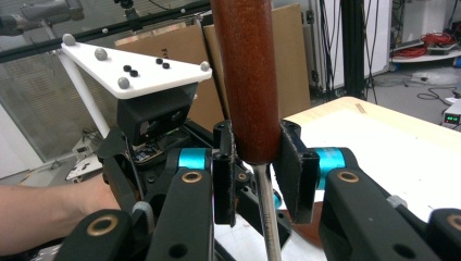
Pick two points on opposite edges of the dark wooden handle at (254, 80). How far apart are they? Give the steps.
True span ≈ 1.8 cm
Opposite edges: (225, 83), (275, 79)
Apparent span = √((275 − 225)² + (83 − 79)²) = 50 px
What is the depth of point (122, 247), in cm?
5.2
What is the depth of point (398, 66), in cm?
257.2
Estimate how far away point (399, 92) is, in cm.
209.3
